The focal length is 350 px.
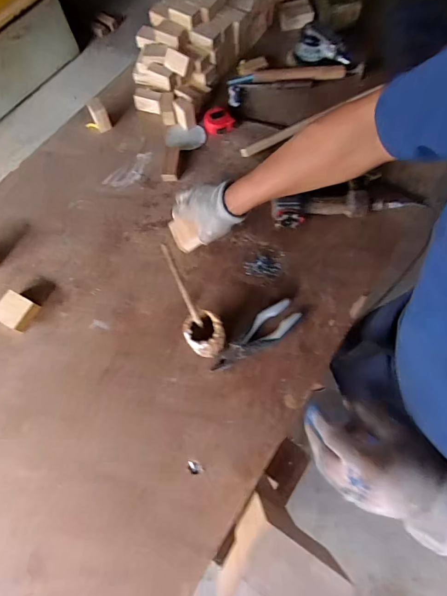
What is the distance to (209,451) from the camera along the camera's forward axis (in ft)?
1.973

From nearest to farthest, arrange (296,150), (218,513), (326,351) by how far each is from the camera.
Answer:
(296,150)
(218,513)
(326,351)

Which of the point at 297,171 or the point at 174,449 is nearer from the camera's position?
the point at 297,171

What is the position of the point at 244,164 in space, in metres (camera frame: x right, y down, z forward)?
(0.048, -0.308, 0.788)

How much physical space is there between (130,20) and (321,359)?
181.3 cm

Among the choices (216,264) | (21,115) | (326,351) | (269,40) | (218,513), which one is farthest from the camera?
(21,115)

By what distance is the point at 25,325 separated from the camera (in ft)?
2.249

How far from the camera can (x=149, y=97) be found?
31.97 inches

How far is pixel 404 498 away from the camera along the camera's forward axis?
14.08 inches

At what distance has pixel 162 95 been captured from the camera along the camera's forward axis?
31.91 inches

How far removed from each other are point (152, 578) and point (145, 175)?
748 mm

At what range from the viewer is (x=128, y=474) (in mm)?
594

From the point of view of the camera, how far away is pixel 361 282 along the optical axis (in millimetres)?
682

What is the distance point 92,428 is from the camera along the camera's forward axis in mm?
623

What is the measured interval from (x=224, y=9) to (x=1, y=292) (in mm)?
790

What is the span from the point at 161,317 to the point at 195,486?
0.976ft

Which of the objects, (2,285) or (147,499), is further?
(2,285)

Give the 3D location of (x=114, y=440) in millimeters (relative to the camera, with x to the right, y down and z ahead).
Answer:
(-188, 244, 614)

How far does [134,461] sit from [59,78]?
170.2 cm

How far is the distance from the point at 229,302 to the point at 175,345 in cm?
13.5

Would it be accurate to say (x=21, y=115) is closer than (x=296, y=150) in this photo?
No

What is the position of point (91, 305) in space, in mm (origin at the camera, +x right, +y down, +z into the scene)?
(-266, 13, 704)

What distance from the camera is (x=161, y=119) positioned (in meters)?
0.826
